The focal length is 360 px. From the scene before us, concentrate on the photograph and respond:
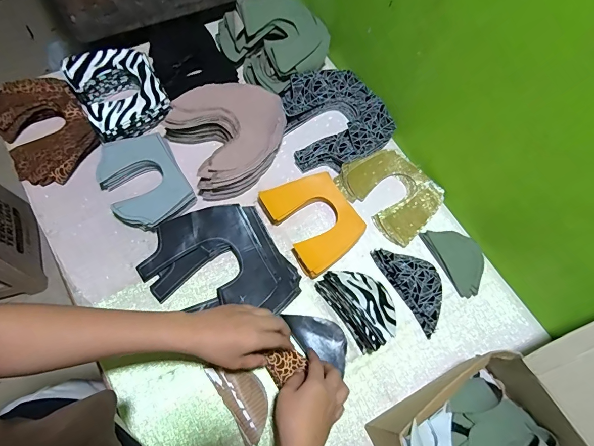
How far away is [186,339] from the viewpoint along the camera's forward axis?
377mm

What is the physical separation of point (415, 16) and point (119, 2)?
583 mm

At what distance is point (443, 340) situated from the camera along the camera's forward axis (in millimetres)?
546

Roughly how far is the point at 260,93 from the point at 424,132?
0.286 m

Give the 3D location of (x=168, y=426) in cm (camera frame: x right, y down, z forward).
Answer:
(-16.9, 26.9, 44.2)

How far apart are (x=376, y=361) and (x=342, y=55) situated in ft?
1.848

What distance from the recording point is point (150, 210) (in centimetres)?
52.4

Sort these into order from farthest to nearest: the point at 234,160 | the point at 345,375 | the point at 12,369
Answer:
the point at 234,160 → the point at 345,375 → the point at 12,369

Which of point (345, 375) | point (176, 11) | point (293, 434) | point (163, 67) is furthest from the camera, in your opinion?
point (176, 11)

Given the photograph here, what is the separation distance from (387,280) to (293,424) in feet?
0.905

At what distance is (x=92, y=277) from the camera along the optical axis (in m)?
0.505

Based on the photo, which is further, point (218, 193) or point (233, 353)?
point (218, 193)

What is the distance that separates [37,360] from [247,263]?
281 millimetres

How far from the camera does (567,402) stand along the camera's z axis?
418 mm

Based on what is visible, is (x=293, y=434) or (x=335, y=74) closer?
(x=293, y=434)

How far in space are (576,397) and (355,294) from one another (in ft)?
0.877

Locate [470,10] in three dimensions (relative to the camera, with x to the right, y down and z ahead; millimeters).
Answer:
(216, -264, 491)

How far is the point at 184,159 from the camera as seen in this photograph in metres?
0.705

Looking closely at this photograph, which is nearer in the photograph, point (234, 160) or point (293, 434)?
point (293, 434)

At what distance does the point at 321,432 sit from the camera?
0.389m

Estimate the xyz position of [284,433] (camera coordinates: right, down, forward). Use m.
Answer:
(-0.014, 0.229, 0.371)

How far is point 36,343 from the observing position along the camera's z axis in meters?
0.310

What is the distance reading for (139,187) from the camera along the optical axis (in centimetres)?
58.6
